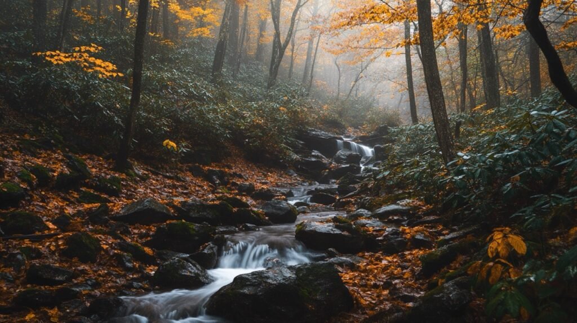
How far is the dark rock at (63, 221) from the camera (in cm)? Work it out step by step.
Opposite edges: (53, 218), (68, 227)
Real size ≈ 29.5 cm
Size in pixels = sqrt((68 - 53)^2 + (227 - 218)^2) = 17 px
Focal length ≈ 340 px
Depth = focal length * real size / size in pixels = 340 * 29.5 / 17 = 590.0 cm
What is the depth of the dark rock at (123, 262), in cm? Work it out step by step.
Opposite edges: (120, 252), (129, 270)
Real size ≈ 32.1 cm
Size in pixels = sqrt((129 - 120)^2 + (270 - 252)^2) = 20 px
Depth = focal length * real size / size in pixels = 340 * 32.1 / 20 = 545.7 cm
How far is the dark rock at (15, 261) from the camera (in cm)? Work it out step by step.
Opposite edges: (1, 261), (26, 261)
Real size ≈ 32.9 cm
Size in pixels = 26 - 1 = 25 px
Depth = focal length * real size / size in pixels = 340 * 32.9 / 25 = 447.4 cm
